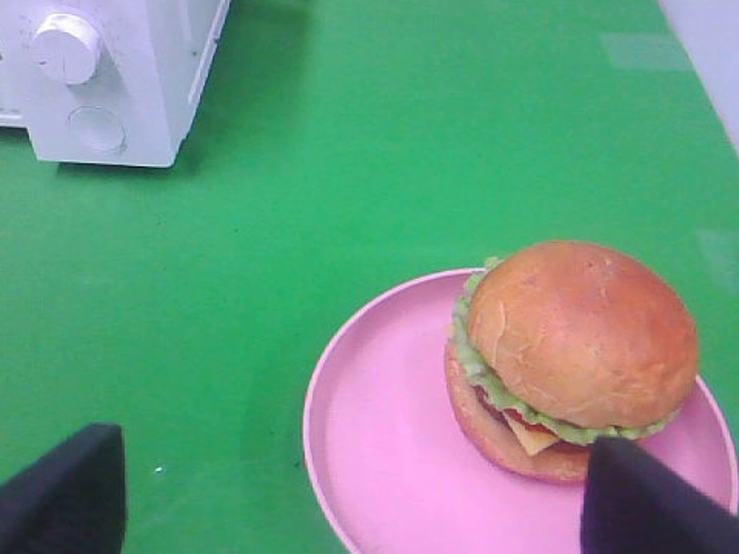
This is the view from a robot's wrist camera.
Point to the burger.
578,354
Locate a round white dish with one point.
No round white dish in this image
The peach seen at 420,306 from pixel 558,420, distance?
Not in this picture
